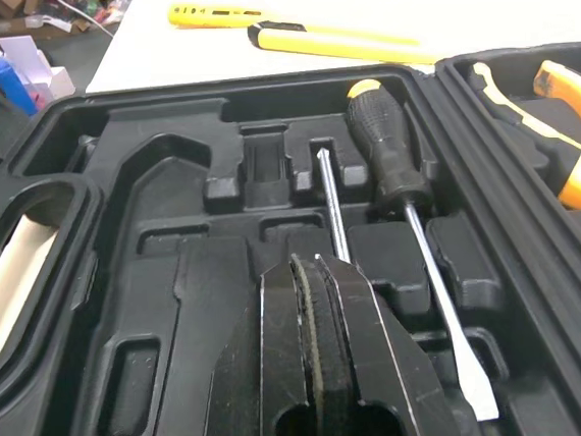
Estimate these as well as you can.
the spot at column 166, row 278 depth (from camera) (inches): 5.5
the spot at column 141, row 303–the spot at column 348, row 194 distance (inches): 3.4
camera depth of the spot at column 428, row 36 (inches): 11.4
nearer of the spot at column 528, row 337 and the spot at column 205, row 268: spot at column 528, row 337
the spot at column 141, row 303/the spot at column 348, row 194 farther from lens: spot at column 348, row 194
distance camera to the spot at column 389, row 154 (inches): 6.3
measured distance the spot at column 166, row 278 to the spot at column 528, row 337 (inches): 4.4
